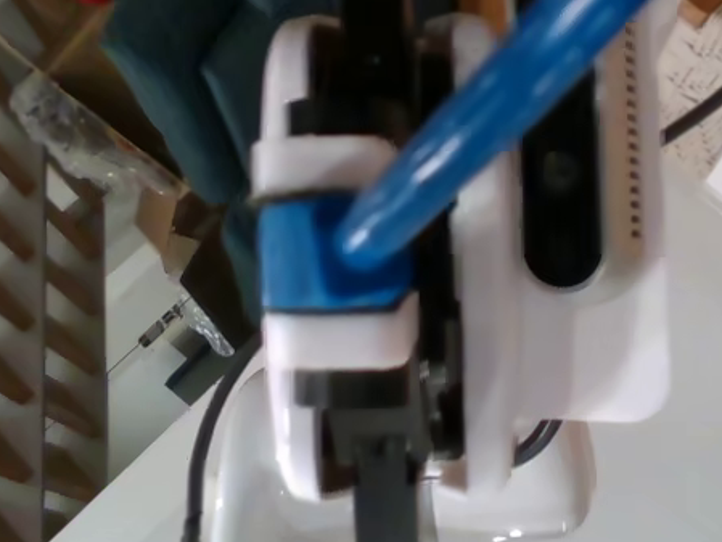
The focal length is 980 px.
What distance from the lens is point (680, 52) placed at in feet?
4.978

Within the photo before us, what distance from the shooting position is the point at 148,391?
645.7cm

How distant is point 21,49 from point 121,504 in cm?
329.8

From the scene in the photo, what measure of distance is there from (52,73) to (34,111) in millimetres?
203

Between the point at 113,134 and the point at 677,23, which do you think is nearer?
the point at 677,23

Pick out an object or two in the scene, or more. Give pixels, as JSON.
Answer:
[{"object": "cable", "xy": [549, 53]}]

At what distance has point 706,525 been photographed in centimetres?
155.0

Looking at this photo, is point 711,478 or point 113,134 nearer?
point 711,478

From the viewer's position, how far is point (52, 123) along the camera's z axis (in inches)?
168.19

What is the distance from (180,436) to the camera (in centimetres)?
158.2

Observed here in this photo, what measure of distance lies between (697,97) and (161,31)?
1235mm

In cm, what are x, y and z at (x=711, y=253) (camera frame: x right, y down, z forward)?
(62.2, -3.1, 170.7)

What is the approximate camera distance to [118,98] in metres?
4.266

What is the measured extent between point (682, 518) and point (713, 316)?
0.349m

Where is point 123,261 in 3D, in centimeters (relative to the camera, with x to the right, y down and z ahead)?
(-144.4, -6.3, 611.5)

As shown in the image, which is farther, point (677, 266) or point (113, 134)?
point (113, 134)

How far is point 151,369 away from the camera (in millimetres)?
6426

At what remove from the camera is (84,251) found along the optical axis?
573.9 centimetres
